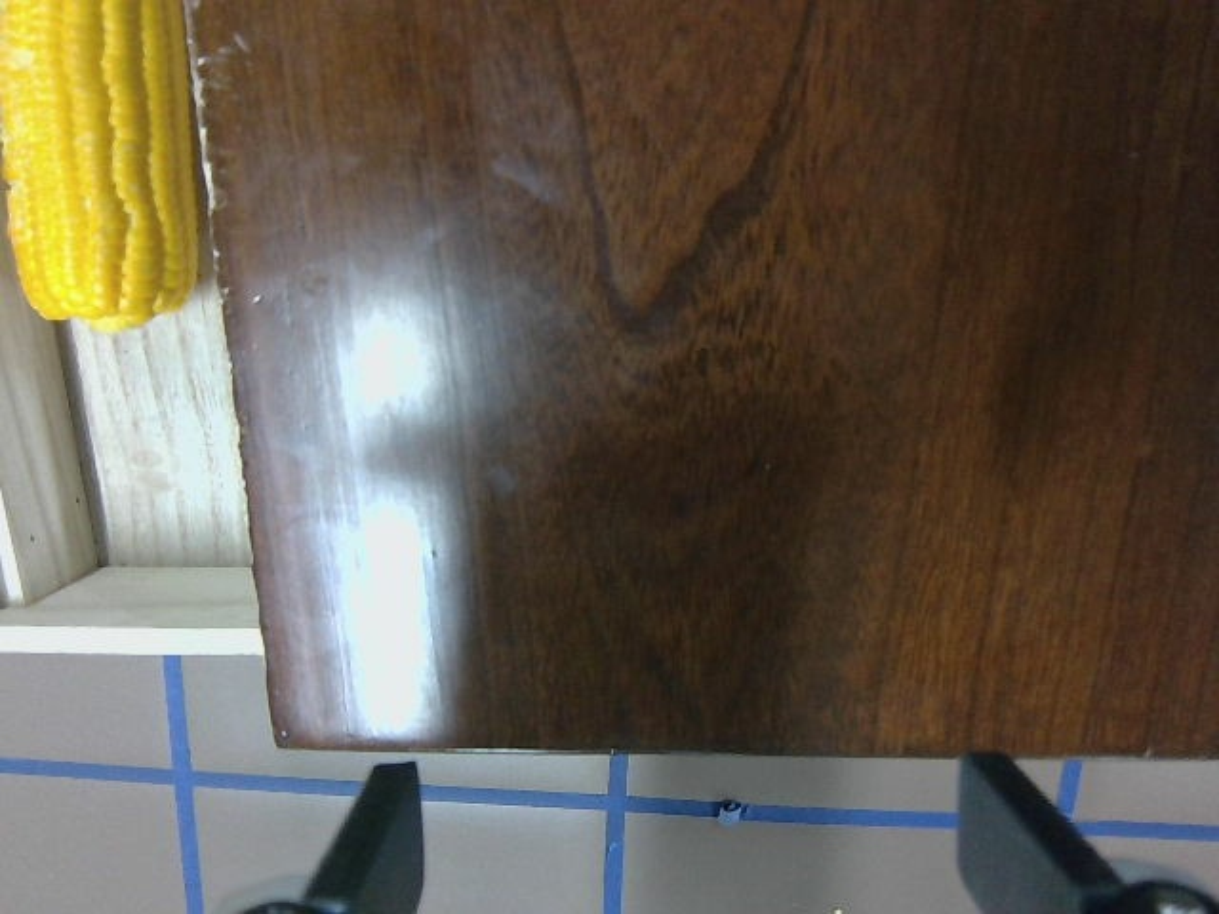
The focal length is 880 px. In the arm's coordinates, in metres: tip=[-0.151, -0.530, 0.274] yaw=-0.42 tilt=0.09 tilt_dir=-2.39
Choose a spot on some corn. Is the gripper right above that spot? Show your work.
Corn: pixel (96, 94)
Going straight down, the gripper lands at: (673, 633)
Offset right in the image ≈ -0.188 m
Offset up in the image ≈ 0.155 m
Image right, in the arm's axes = (cos(yaw), sin(yaw)) = (cos(-0.42), sin(-0.42)) = (0.913, -0.408)
Image up, in the arm's axes = (-sin(yaw), cos(yaw)) = (0.408, 0.913)
Move = offset right × image right + offset up × image up = -0.188 × (0.913, -0.408) + 0.155 × (0.408, 0.913) = (-0.108, 0.218) m
Target = tip + move = (-0.151, -0.530) + (-0.108, 0.218) = (-0.259, -0.312) m
Distance to move = √((-0.108)² + 0.218²) = 0.243 m
Lined up (within 0.02 m)? 0.243 ≥ 0.02, so no
